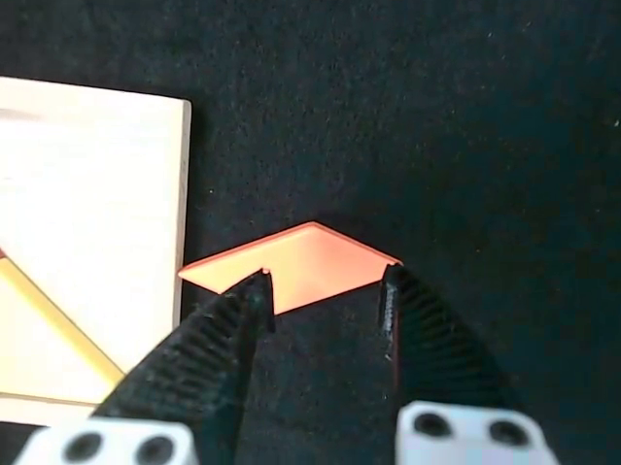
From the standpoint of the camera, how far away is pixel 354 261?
0.146 m

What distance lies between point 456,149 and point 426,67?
0.090 feet

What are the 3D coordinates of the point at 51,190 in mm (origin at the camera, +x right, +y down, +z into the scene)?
(-86, -14, 146)

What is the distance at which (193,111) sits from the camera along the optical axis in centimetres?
14.0

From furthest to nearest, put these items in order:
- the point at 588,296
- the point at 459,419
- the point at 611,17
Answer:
the point at 588,296, the point at 611,17, the point at 459,419

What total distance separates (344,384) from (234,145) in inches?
3.78

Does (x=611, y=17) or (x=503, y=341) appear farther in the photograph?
(x=503, y=341)

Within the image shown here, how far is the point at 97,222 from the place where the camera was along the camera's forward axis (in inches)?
5.85

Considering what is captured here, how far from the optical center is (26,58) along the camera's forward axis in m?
0.136

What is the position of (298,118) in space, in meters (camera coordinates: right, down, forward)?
(-0.004, -0.036, 0.141)

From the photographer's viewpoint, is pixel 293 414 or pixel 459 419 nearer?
pixel 459 419

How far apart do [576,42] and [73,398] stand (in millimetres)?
211

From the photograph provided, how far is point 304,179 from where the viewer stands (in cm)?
14.6

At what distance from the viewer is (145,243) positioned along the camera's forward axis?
5.90 inches

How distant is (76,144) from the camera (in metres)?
0.142

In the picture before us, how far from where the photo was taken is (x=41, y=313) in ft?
0.514

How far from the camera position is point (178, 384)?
0.287ft

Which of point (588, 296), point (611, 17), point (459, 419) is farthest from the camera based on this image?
point (588, 296)

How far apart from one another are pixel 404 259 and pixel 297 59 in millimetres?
75

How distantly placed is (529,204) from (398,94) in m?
0.057

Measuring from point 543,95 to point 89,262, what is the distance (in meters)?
0.159

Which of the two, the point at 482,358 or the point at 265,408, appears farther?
the point at 265,408

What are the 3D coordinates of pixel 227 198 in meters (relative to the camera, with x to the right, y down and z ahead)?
(-0.028, -0.011, 0.147)
